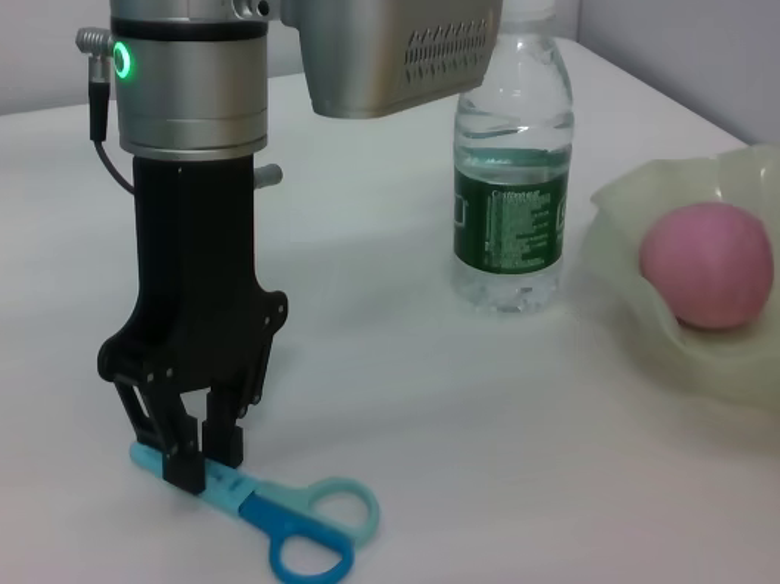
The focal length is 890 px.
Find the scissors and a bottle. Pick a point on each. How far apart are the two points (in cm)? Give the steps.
Scissors: at (297, 527), depth: about 37.5 cm
Bottle: at (510, 162), depth: about 45.3 cm
Difference in the image plane: about 19.1 cm
Depth difference = 45.3 - 37.5 = 7.8 cm
Straight-line distance = sqrt(difference in the image plane^2 + depth difference^2) = sqrt(19.1^2 + 7.8^2) = 20.6 cm
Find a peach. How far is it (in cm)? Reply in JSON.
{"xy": [715, 263], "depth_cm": 44.7}
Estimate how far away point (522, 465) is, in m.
0.402
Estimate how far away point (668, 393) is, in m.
0.439
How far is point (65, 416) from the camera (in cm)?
45.0
